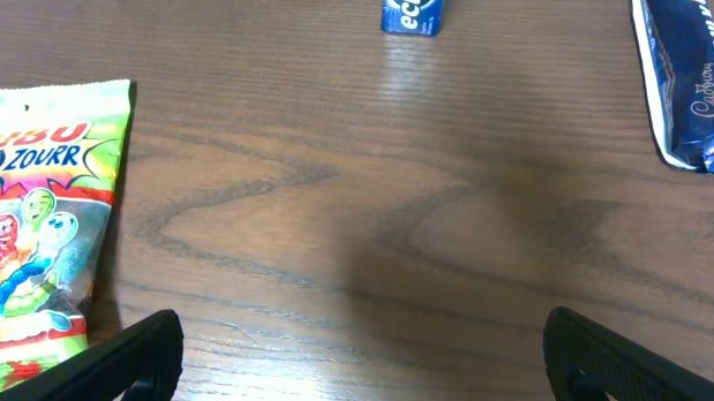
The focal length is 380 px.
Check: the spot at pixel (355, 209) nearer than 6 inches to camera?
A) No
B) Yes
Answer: A)
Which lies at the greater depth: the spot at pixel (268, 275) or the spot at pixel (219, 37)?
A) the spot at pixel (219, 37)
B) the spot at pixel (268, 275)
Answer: A)
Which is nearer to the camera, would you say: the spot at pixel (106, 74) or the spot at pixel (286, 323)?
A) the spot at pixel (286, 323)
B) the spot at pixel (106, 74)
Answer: A)
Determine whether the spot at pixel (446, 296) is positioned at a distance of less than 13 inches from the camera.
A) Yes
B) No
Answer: A)
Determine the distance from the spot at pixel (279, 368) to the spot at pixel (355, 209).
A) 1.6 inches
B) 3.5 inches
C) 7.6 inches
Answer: B)
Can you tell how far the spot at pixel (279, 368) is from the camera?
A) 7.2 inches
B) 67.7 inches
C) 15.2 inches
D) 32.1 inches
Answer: A)
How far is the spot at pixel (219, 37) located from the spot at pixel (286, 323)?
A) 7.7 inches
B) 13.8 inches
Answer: A)
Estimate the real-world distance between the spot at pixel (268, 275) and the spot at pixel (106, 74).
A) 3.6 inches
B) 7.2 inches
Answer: B)
